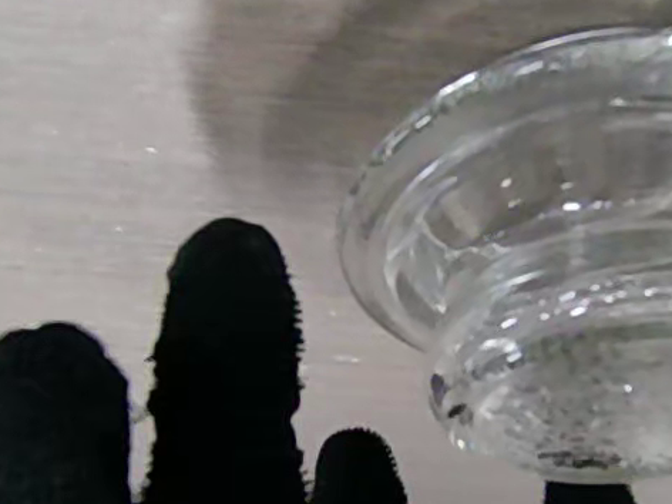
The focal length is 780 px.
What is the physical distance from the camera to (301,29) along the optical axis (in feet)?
0.408

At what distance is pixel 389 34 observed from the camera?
124 millimetres

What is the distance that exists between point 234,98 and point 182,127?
12mm

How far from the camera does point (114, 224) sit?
0.167 m

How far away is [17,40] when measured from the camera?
5.09 inches

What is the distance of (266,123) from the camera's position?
140mm

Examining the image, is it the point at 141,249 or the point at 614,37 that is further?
the point at 141,249

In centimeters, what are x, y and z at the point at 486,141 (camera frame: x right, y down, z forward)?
(2.3, -1.7, 12.0)

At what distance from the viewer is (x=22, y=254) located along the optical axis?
0.582 ft

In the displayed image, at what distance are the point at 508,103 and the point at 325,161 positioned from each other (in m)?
0.041

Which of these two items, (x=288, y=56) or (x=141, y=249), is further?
(x=141, y=249)

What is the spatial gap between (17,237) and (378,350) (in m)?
0.092

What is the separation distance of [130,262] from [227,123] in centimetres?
5.2

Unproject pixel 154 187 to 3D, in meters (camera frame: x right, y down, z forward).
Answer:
(-0.036, -0.013, 0.156)

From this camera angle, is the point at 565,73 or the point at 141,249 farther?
the point at 141,249

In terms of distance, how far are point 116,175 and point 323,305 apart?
5.9 centimetres

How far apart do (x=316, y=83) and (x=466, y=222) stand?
0.113 ft

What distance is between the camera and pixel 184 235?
16.8cm

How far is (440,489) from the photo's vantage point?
0.287m

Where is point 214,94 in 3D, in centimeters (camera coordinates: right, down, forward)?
(-2.1, -2.6, 13.6)

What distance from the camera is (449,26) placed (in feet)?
0.401
